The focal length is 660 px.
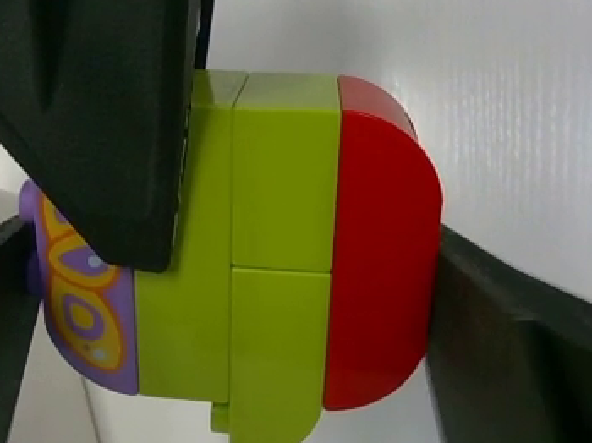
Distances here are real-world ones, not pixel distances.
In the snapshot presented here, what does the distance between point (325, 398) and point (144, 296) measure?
0.042 metres

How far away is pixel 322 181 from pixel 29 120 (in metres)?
0.051

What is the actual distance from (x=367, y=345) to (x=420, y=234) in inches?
0.99

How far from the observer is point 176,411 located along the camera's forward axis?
1.038 ft

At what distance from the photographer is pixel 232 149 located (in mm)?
116

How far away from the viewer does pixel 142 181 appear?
0.110 m

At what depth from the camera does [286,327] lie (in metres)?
0.131

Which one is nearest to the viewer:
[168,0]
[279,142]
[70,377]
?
[168,0]

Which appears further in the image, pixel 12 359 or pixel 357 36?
pixel 357 36

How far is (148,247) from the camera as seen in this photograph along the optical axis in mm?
117

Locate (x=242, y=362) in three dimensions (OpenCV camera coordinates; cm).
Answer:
(-1.1, 2.7, 13.3)

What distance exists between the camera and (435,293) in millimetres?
131

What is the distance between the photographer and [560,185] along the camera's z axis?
11.38 inches

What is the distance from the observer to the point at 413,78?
0.977ft

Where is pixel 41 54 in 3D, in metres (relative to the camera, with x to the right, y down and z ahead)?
(-0.039, -0.026, 0.098)

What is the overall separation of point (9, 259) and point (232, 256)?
0.142 feet

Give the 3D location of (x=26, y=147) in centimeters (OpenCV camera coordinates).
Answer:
(-4.5, -1.2, 10.7)

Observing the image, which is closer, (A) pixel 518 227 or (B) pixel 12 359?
(B) pixel 12 359

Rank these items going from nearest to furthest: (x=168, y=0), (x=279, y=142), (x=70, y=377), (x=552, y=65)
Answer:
(x=168, y=0) → (x=279, y=142) → (x=552, y=65) → (x=70, y=377)

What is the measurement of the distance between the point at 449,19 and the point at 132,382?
0.226m

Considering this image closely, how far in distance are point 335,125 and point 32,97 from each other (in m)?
0.050

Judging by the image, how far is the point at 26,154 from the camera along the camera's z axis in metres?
0.108
